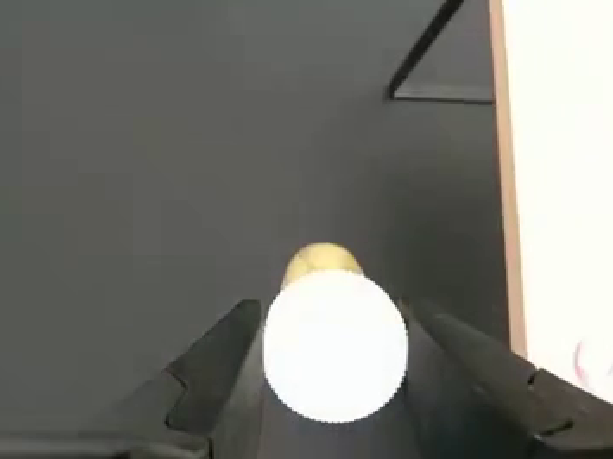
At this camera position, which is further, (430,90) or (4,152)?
(430,90)

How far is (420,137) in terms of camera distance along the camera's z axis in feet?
1.17

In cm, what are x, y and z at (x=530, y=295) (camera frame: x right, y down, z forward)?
(7.6, 2.3, 19.4)

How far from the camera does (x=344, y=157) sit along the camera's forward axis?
1.143 feet

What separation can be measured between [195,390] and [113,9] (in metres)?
0.34

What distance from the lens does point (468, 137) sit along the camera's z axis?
0.36 meters

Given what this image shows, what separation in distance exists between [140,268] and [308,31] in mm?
183

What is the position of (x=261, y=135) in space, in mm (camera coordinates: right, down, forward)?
(-28, -58, 344)

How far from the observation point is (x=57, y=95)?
0.33 meters

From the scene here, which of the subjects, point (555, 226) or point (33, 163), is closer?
point (555, 226)

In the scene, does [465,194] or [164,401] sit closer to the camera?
[164,401]

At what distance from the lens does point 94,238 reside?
0.32 meters

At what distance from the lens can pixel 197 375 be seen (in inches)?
2.78

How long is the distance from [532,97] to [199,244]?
198mm

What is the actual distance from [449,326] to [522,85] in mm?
147

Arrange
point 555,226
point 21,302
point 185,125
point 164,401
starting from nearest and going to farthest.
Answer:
point 164,401
point 555,226
point 21,302
point 185,125

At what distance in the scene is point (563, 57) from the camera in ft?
0.69

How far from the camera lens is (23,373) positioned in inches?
11.97

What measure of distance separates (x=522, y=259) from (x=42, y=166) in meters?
0.27

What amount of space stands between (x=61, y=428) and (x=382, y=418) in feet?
0.59

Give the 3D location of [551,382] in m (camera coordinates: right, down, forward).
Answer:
(0.031, 0.019, 0.071)

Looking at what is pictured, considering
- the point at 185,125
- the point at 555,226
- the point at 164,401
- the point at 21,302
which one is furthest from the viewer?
the point at 185,125

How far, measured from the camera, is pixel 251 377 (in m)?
0.08
